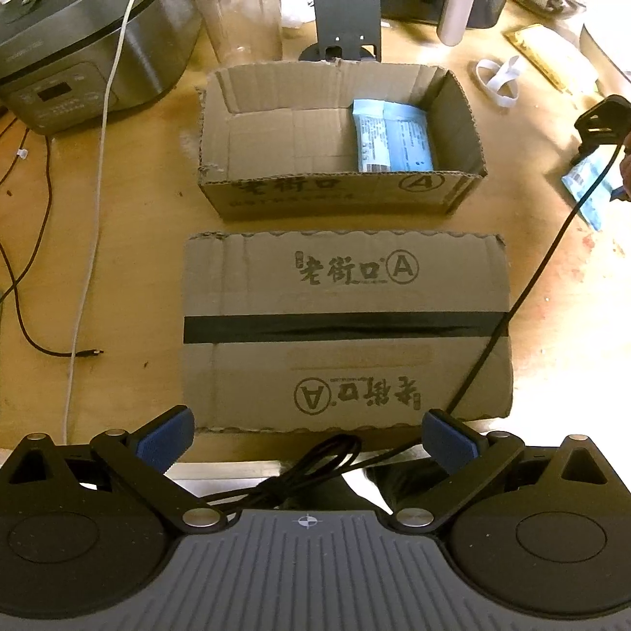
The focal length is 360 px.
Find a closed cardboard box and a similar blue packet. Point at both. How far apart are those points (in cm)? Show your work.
Closed cardboard box: pixel (344, 330), depth ≈ 22.2 cm
Similar blue packet: pixel (395, 136), depth ≈ 30.0 cm
Difference across the image ≈ 19.2 cm
Depth difference = 30.0 − 22.2 = 7.8 cm
Straight-line distance = √(difference across the image² + depth difference²) = √(19.2² + 7.8²) = 20.7 cm
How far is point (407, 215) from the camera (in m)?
0.316
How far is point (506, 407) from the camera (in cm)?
21.7
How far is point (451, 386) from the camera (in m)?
0.219
